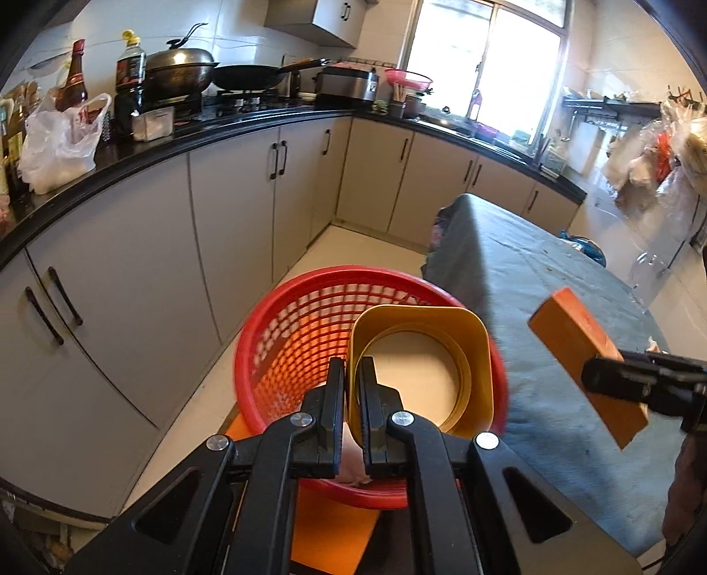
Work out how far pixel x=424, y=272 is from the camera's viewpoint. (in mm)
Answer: about 762mm
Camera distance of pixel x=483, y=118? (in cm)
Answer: about 148.0cm
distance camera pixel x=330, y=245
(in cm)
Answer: about 158.5cm
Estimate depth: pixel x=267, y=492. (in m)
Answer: about 0.047m
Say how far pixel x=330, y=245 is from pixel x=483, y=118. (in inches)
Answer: about 57.4in
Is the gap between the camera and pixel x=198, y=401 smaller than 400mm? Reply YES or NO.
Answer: NO
